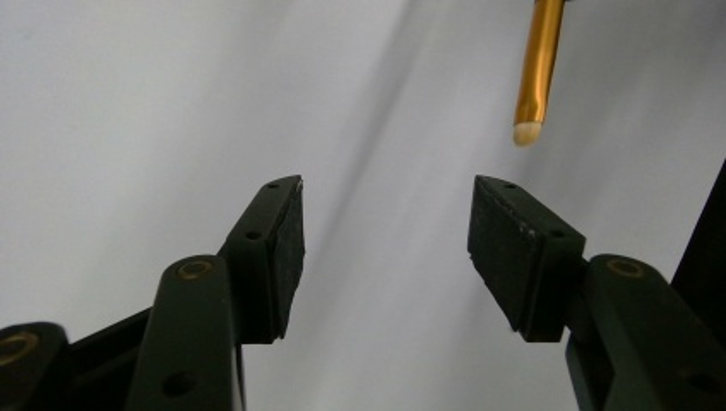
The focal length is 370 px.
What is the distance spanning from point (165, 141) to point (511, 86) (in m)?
0.182

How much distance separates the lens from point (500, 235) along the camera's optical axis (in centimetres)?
8.9

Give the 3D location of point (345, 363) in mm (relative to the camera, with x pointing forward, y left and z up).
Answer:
(185, 8, -79)

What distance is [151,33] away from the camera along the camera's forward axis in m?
0.191

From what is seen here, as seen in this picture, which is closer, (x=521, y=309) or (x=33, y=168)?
(x=521, y=309)

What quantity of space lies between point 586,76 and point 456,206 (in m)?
0.100

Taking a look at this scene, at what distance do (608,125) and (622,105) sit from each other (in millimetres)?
14

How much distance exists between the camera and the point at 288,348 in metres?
0.184

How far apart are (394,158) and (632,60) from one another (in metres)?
0.140

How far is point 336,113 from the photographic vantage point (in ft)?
0.629

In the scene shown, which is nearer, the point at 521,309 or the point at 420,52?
the point at 521,309

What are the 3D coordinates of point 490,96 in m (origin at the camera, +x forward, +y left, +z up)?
(0.194, -0.068, 0.057)

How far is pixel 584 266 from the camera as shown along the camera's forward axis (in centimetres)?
7.4

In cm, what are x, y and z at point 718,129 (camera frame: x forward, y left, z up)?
(19.7, -19.1, 4.0)

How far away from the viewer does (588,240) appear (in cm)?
19.2

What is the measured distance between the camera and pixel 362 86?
193 millimetres

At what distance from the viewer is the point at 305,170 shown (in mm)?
190

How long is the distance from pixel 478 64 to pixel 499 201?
13.1cm

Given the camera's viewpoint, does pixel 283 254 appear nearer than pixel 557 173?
Yes

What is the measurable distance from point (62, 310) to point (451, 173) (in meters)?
0.207

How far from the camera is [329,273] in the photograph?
0.614 feet
